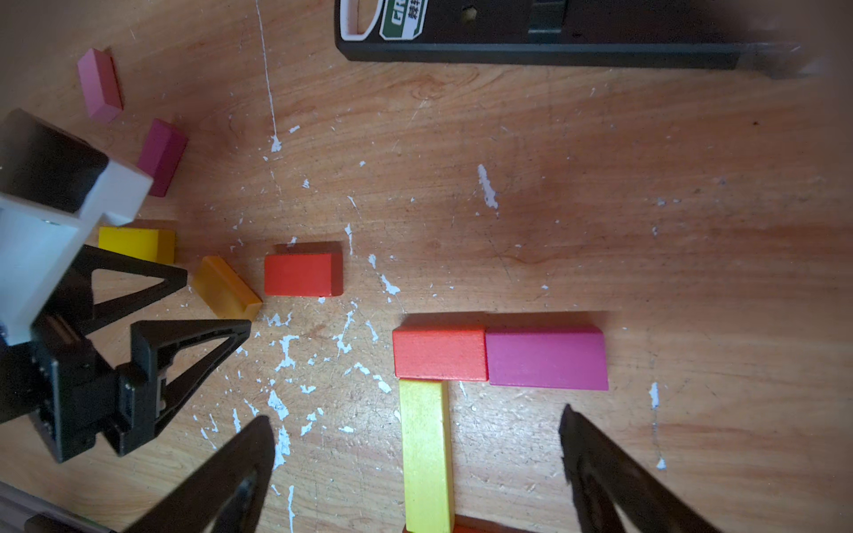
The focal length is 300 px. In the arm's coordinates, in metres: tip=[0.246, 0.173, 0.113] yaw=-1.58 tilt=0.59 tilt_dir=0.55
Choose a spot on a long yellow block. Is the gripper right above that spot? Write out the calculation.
Long yellow block: pixel (428, 465)
Going straight down, the gripper lands at: (469, 356)
Offset right in the image ≈ -0.026 m
Offset up in the image ≈ -0.066 m
Image right, in the arm's axes = (cos(yaw), sin(yaw)) = (cos(-1.58), sin(-1.58)) = (-0.009, -1.000)
Image up, in the arm's axes = (-sin(yaw), cos(yaw)) = (1.000, -0.009)
Move = offset right × image right + offset up × image up = -0.026 × (-0.009, -1.000) + (-0.066) × (1.000, -0.009) = (-0.066, 0.027) m
Goal = tip + move = (0.246, 0.173) + (-0.066, 0.027) = (0.180, 0.200) m
Distance to move = √((-0.066)² + 0.027²) = 0.071 m
Lined up (within 0.02 m)? 0.071 ≥ 0.02, so no
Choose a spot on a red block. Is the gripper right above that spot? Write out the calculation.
Red block: pixel (433, 352)
Going straight down, the gripper lands at: (469, 356)
Offset right in the image ≈ -0.022 m
Offset up in the image ≈ 0.000 m
Image right, in the arm's axes = (cos(yaw), sin(yaw)) = (cos(-1.58), sin(-1.58)) = (-0.009, -1.000)
Image up, in the arm's axes = (-sin(yaw), cos(yaw)) = (1.000, -0.009)
Move = offset right × image right + offset up × image up = -0.022 × (-0.009, -1.000) + 0.000 × (1.000, -0.009) = (0.000, 0.022) m
Goal = tip + move = (0.246, 0.173) + (0.000, 0.022) = (0.246, 0.195) m
Distance to move = √(0.000² + 0.022²) = 0.022 m
Lined up (within 0.02 m)? 0.022 ≥ 0.02, so no
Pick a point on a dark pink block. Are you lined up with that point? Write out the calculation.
Dark pink block: pixel (549, 358)
Going straight down, the gripper lands at: (469, 356)
Offset right in the image ≈ 0.043 m
Offset up in the image ≈ 0.003 m
Image right, in the arm's axes = (cos(yaw), sin(yaw)) = (cos(-1.58), sin(-1.58)) = (-0.009, -1.000)
Image up, in the arm's axes = (-sin(yaw), cos(yaw)) = (1.000, -0.009)
Move = offset right × image right + offset up × image up = 0.043 × (-0.009, -1.000) + 0.003 × (1.000, -0.009) = (0.003, -0.043) m
Goal = tip + move = (0.246, 0.173) + (0.003, -0.043) = (0.249, 0.130) m
Distance to move = √(0.003² + (-0.043)²) = 0.043 m
Lined up (within 0.02 m)? 0.043 ≥ 0.02, so no
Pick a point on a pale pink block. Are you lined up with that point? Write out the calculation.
Pale pink block: pixel (99, 82)
Going straight down, the gripper lands at: (469, 356)
Offset right in the image ≈ -0.372 m
Offset up in the image ≈ 0.223 m
Image right, in the arm's axes = (cos(yaw), sin(yaw)) = (cos(-1.58), sin(-1.58)) = (-0.009, -1.000)
Image up, in the arm's axes = (-sin(yaw), cos(yaw)) = (1.000, -0.009)
Move = offset right × image right + offset up × image up = -0.372 × (-0.009, -1.000) + 0.223 × (1.000, -0.009) = (0.226, 0.370) m
Goal = tip + move = (0.246, 0.173) + (0.226, 0.370) = (0.472, 0.543) m
Distance to move = √(0.226² + 0.370²) = 0.434 m
Lined up (within 0.02 m)? 0.434 ≥ 0.02, so no
